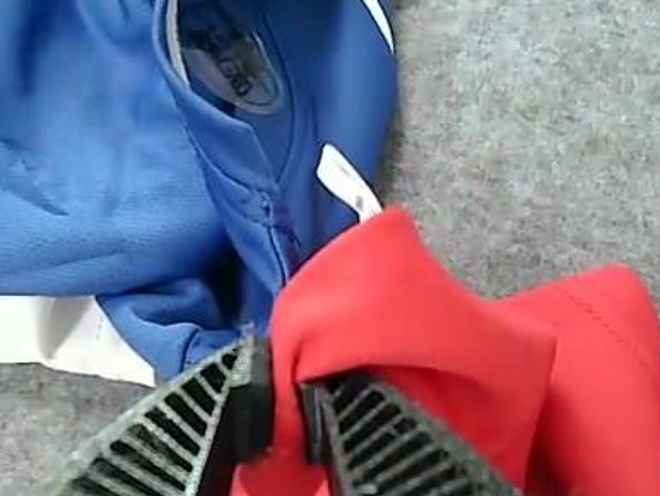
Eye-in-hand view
The depth of the surface at (267, 185) is 16.9 cm.
The surface at (211, 318) is at a depth of 19.5 cm.
From where the picture was taken, the surface at (532, 81) is about 24.6 cm away.
The surface at (394, 267) is at a depth of 13.7 cm.
The z-distance from the camera to the surface at (395, 144) is 24.1 cm.
